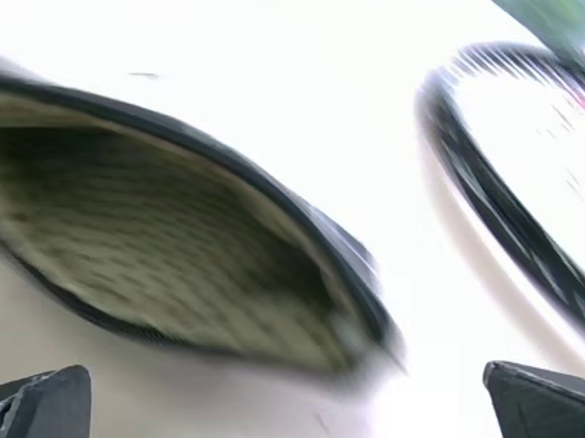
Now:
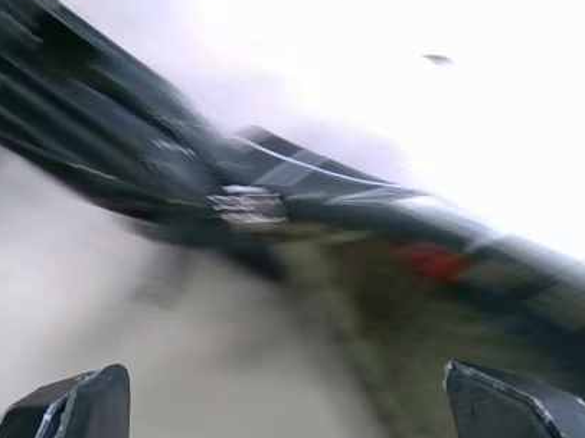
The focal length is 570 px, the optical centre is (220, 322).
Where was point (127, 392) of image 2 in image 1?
on the gripper
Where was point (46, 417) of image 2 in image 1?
on the gripper
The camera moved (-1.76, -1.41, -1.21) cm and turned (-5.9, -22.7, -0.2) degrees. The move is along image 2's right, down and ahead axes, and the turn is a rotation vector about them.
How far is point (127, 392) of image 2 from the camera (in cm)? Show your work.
Same point in image 1: it moves with the camera, so can't triangulate
Estimated depth ≈ 10.7 cm
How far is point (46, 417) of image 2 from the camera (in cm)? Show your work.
Same point in image 1: it moves with the camera, so can't triangulate
Estimated depth ≈ 7.2 cm
